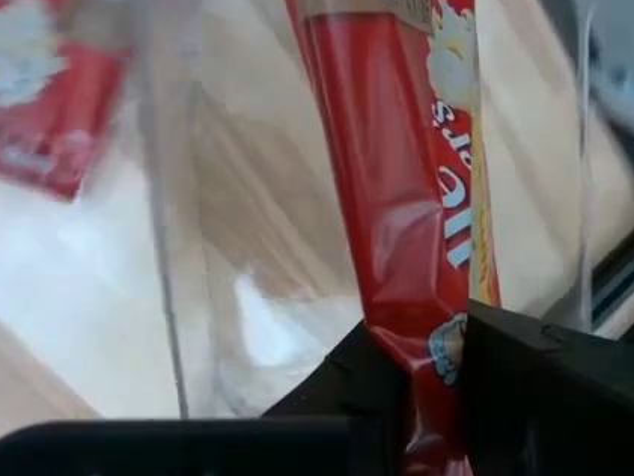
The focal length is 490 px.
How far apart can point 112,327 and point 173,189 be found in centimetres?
6.9

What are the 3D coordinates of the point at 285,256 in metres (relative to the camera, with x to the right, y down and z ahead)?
(-0.015, 0.009, 0.245)

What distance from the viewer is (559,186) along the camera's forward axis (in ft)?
0.909

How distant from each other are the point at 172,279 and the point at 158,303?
0.013 metres

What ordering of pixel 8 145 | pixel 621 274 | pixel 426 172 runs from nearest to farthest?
pixel 426 172 → pixel 8 145 → pixel 621 274

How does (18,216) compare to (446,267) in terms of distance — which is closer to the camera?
(446,267)

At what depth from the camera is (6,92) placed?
0.222 m

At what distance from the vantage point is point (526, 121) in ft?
0.884

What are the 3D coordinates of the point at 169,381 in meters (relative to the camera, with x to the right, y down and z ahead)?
(-0.069, 0.068, 0.240)

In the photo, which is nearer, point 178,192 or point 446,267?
point 446,267

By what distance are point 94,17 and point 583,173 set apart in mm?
272

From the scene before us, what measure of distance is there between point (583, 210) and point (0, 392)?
316 mm

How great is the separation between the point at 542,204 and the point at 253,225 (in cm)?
16.8

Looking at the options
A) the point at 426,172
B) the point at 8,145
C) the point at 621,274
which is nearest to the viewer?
the point at 426,172

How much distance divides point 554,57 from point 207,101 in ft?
0.652

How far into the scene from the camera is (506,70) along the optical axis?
265 millimetres

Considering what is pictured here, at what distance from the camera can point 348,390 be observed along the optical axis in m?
0.063

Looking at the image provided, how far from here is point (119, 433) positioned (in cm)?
3.8

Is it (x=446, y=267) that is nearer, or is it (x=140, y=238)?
(x=446, y=267)

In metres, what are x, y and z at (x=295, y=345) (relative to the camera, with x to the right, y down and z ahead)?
(-0.010, 0.054, 0.247)

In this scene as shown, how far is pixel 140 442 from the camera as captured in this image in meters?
0.038

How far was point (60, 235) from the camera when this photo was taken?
9.01 inches

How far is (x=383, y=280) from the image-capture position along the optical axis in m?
0.070
